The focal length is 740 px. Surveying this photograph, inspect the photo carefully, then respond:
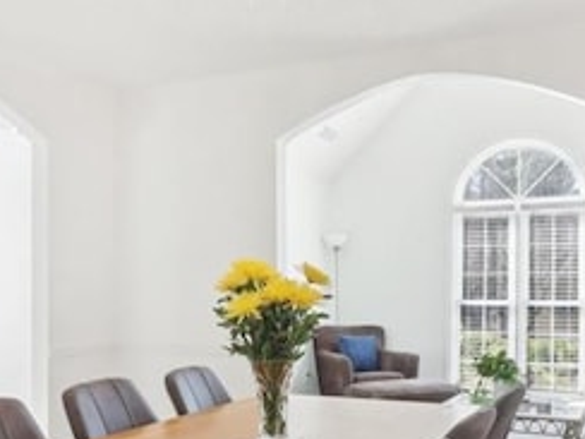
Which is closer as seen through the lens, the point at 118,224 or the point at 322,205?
the point at 118,224

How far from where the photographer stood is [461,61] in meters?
3.97

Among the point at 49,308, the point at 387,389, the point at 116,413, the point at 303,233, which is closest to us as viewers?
the point at 116,413

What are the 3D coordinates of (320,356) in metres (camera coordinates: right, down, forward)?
(0.22, 1.12, 5.91)

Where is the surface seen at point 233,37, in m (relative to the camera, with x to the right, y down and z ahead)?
(-0.31, -0.91, 3.92)

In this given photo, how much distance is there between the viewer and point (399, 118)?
7.70m

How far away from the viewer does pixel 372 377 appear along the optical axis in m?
6.46

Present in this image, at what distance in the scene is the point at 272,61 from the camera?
171 inches

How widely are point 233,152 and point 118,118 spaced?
87 centimetres

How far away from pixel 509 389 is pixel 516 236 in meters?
5.19

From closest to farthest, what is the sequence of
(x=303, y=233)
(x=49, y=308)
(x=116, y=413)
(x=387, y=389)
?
(x=116, y=413)
(x=49, y=308)
(x=387, y=389)
(x=303, y=233)

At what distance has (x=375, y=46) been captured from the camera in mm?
4057

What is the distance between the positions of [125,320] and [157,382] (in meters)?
0.46

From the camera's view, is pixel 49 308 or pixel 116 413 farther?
pixel 49 308

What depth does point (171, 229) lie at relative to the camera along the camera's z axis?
469cm

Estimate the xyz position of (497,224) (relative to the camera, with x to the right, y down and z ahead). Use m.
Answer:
(2.00, 0.08, 7.36)

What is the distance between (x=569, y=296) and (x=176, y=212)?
4.18 m

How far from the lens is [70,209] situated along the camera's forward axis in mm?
4472

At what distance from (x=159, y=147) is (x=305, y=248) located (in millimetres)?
2740

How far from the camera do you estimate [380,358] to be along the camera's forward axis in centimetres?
678

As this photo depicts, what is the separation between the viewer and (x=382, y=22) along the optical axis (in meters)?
3.70

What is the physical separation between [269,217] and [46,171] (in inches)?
52.4

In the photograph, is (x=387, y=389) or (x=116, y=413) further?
(x=387, y=389)
